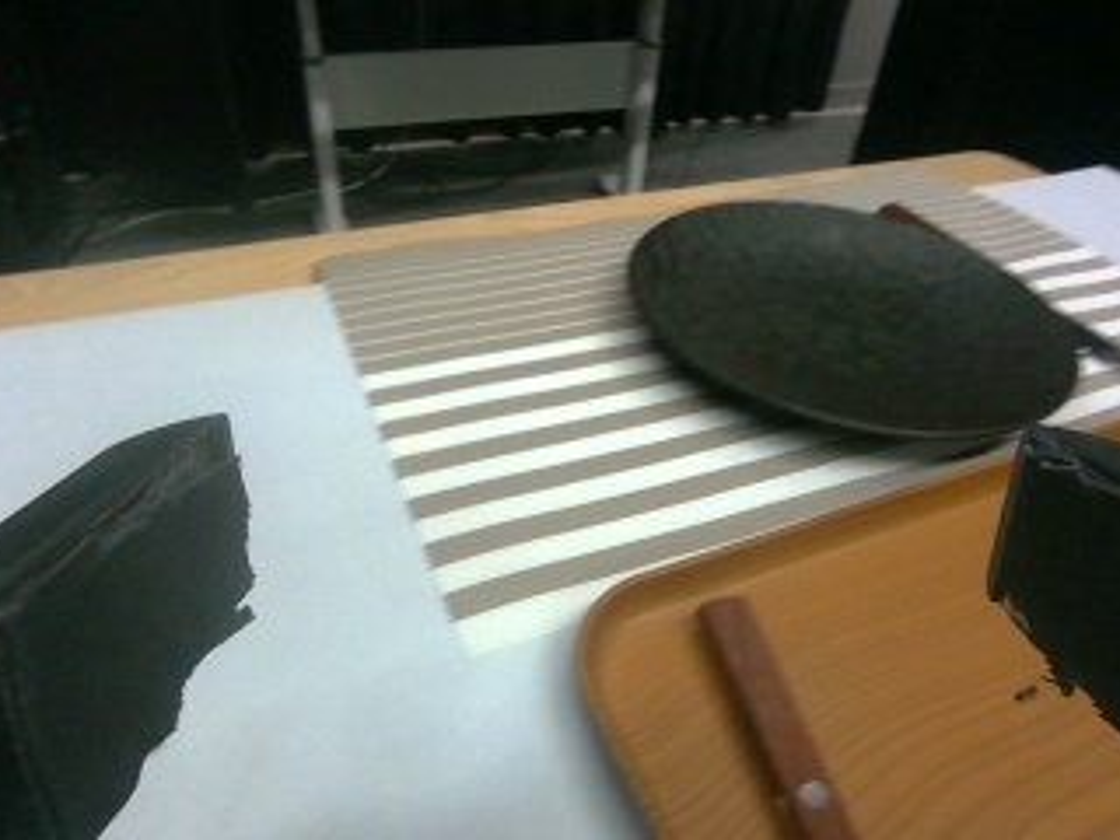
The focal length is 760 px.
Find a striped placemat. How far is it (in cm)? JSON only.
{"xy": [586, 474], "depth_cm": 29.2}
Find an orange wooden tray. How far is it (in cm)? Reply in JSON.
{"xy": [964, 754], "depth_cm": 20.9}
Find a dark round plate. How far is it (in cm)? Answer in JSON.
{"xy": [827, 306], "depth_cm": 38.3}
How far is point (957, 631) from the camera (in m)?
0.240
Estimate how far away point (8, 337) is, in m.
0.342
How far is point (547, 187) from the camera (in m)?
2.053
